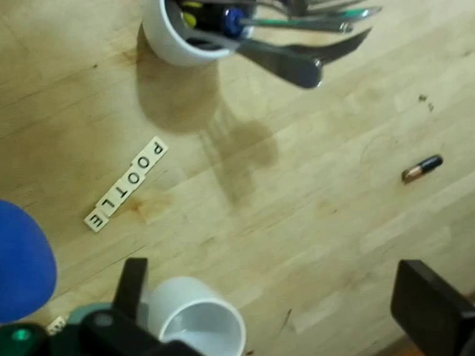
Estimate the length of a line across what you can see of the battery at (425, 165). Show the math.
Physical size ≈ 5.7 cm
Edges: (401, 179), (442, 157)
Size in the image = sqrt((442 - 401)^2 + (179 - 157)^2) = 47 px
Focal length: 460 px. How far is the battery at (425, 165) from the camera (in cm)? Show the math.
Depth = focal length * physical size / size in the image = 460 * 5.7 / 47 = 55.8 cm
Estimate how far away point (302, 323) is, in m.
0.552
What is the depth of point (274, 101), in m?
0.491
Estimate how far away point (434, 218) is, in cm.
57.7
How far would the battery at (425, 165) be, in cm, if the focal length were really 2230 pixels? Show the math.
Depth = focal length * physical size / size in the image = 2230 * 5.7 / 47 = 270.4 cm
